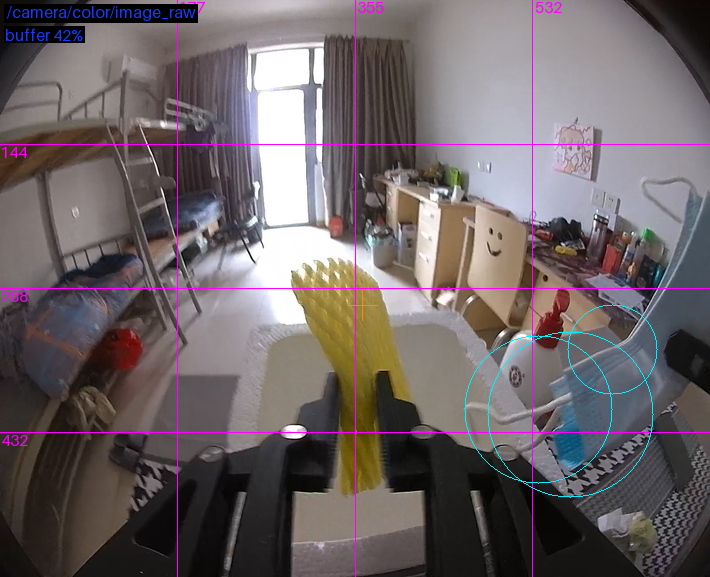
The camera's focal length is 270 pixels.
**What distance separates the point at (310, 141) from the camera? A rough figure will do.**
10 feet

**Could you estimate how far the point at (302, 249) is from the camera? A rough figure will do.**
10 feet

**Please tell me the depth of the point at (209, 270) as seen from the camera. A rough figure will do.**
8 feet

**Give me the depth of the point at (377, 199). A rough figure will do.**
9 feet

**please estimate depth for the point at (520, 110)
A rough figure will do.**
4 feet

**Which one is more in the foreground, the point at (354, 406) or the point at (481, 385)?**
the point at (354, 406)

